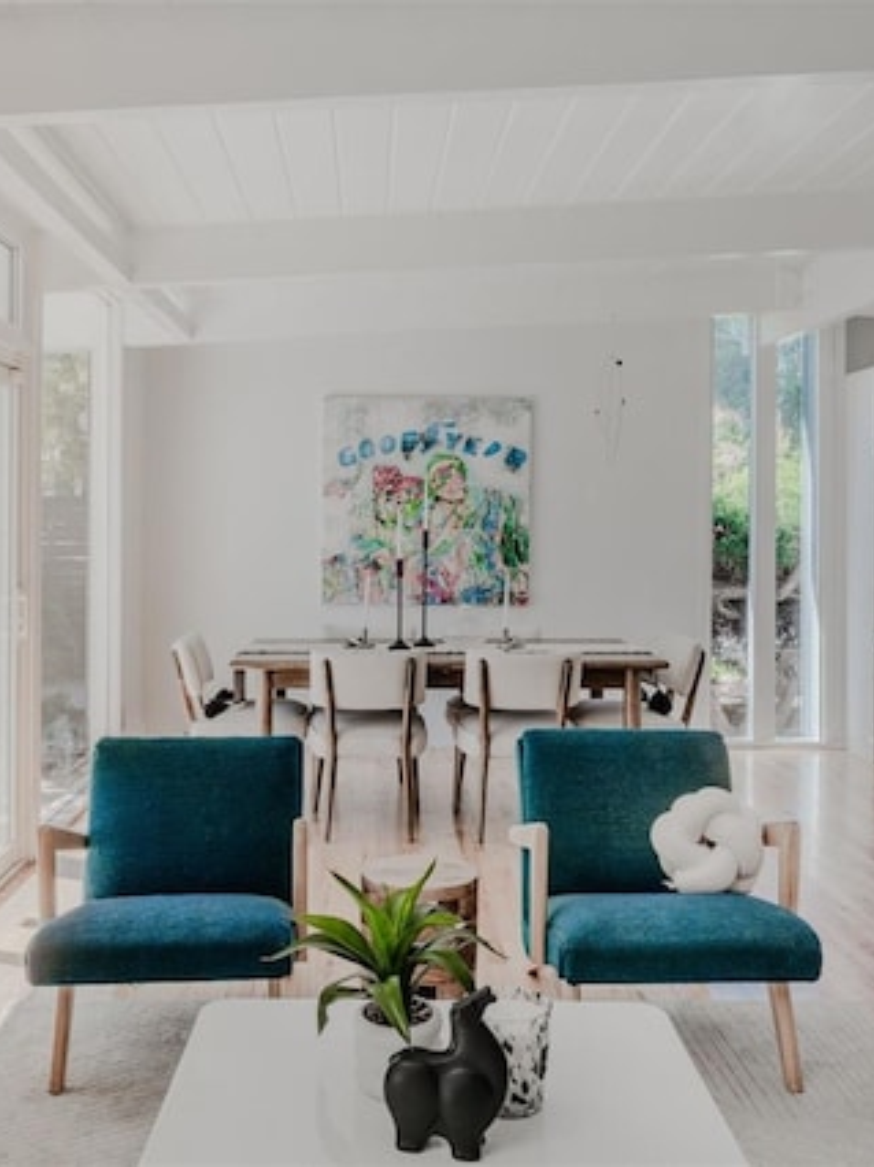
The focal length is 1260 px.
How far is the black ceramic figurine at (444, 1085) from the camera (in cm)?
186.2
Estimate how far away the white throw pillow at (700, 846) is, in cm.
308.0
